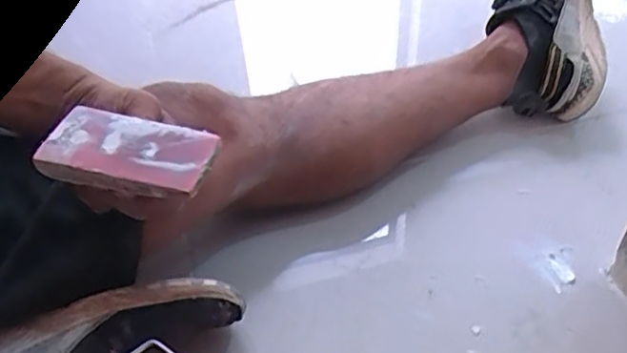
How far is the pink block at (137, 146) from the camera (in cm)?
44.3
